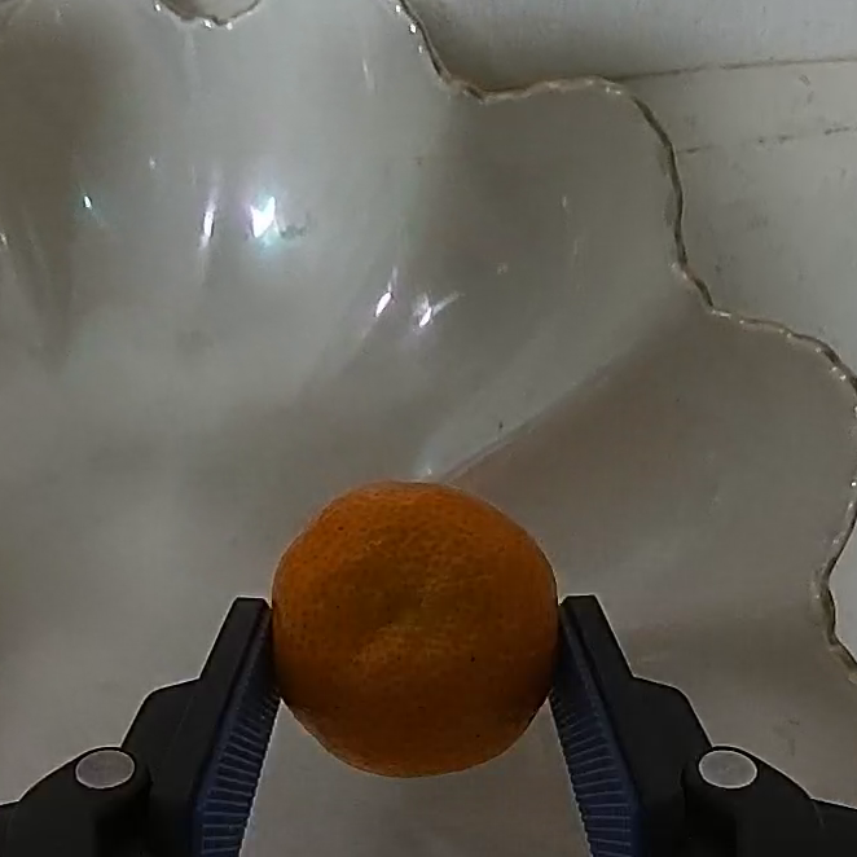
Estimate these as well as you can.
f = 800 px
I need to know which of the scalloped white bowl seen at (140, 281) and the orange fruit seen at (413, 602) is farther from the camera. scalloped white bowl
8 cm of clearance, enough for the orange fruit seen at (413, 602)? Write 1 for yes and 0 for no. 1
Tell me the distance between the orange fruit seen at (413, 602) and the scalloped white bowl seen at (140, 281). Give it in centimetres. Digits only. 11.4
